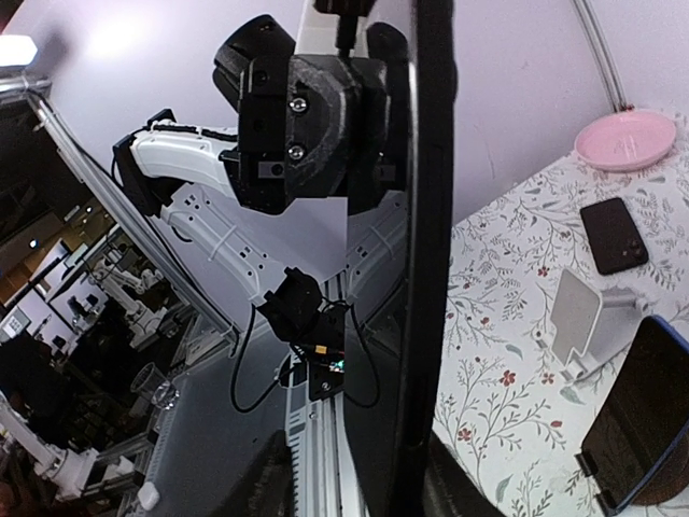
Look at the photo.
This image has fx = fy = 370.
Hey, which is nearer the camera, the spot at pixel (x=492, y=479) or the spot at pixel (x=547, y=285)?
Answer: the spot at pixel (x=492, y=479)
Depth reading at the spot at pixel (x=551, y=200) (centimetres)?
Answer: 53.6 centimeters
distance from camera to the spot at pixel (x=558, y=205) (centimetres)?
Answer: 51.7 centimeters
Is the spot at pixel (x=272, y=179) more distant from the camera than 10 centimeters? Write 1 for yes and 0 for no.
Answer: 1
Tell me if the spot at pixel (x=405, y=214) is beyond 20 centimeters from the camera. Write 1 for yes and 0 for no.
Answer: 0
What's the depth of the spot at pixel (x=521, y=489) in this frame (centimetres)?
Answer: 25.3 centimeters
